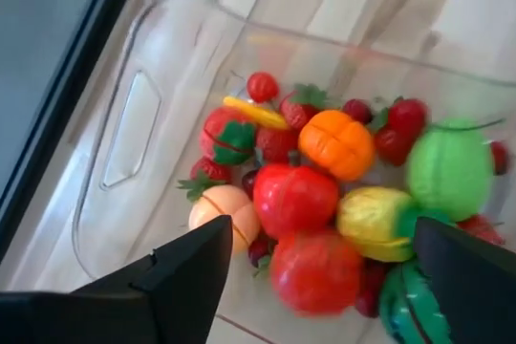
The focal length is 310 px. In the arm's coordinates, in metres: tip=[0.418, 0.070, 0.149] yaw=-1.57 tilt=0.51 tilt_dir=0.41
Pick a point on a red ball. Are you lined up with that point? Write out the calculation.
Red ball: at (316, 261)
Spot straight below the gripper: (344, 221)
Error right in the picture: about -0.016 m
Error up in the picture: about -0.024 m
Picture right, in the arm's axes = (cos(yaw), sin(yaw)) = (cos(-1.57), sin(-1.57)) = (0.001, -1.000)
Picture up, in the arm's axes = (-sin(yaw), cos(yaw)) = (1.000, 0.001)
Move = error right * picture right + error up * picture up = -0.016 * (0.001, -1.000) + (-0.024) * (1.000, 0.001) = (-0.024, 0.016) m
Goal = tip + move = (0.418, 0.070) + (-0.024, 0.016) = (0.394, 0.086) m
Length of the move = sqrt((-0.024)^2 + 0.016^2) = 0.029 m
Lined up (within 0.02 m)? 0.029 >= 0.02, so no
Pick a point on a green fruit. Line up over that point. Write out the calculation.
Green fruit: at (450, 162)
Spot straight below the gripper: (344, 221)
Error right in the picture: about 0.064 m
Error up in the picture: about 0.035 m
Picture right, in the arm's axes = (cos(yaw), sin(yaw)) = (cos(-1.57), sin(-1.57)) = (0.001, -1.000)
Picture up, in the arm's axes = (-sin(yaw), cos(yaw)) = (1.000, 0.001)
Move = error right * picture right + error up * picture up = 0.064 * (0.001, -1.000) + 0.035 * (1.000, 0.001) = (0.035, -0.064) m
Goal = tip + move = (0.418, 0.070) + (0.035, -0.064) = (0.453, 0.006) m
Length of the move = sqrt(0.035^2 + (-0.064)^2) = 0.073 m
Already lined up (within 0.02 m)? 0.073 >= 0.02, so no
